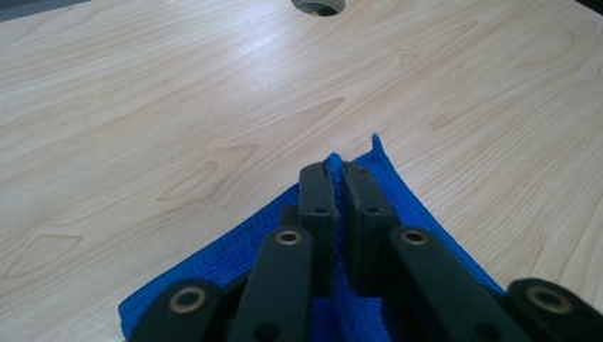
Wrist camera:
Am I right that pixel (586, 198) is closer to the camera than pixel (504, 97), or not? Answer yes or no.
yes
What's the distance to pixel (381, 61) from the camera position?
9.5 in
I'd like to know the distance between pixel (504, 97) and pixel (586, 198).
3.5 in
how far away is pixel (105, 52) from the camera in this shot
8.4 in
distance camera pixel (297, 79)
8.6 in
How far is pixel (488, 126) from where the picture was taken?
8.5 in
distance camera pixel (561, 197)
7.5 in
